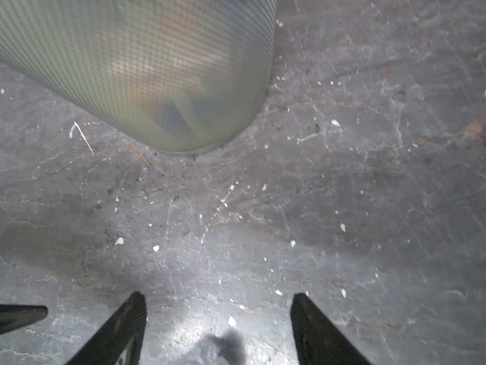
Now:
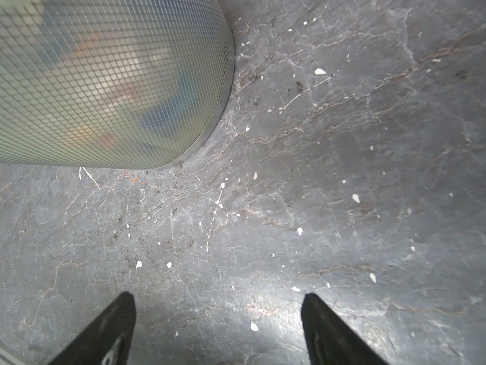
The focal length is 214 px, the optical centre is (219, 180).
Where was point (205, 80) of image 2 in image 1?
[251, 94]
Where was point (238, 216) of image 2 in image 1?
[240, 218]
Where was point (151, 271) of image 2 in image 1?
[133, 251]
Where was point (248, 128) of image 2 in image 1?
[266, 146]
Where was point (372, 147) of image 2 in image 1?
[362, 192]
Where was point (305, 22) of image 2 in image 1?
[331, 82]
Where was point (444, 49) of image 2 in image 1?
[420, 140]
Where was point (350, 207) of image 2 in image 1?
[337, 233]
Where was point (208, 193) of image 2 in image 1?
[216, 191]
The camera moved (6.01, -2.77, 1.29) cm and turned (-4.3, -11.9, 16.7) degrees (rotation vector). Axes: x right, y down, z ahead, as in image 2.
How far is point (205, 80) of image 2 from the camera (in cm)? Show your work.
In image 1: (251, 94)
Lens distortion: small, but non-square pixels can throw off triangulation
Estimated depth ≈ 18.7 cm
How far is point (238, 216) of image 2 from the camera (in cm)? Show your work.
In image 1: (240, 218)
Lens distortion: small
Without the rotation = (240, 218) rotated by (4.3, 11.9, -16.7) degrees = (294, 189)
Shift in x = 294 - 238 = 56 px
Pixels from centre = 294 - 219 = 75 px
Depth = (focal length · move right - pixels from centre · move ahead) / shift = (214 · 6.01 - 75 · 1.29) / 56 = (1286.14 - 96.75) / 56 = 1189.39 / 56 = 21.2 cm
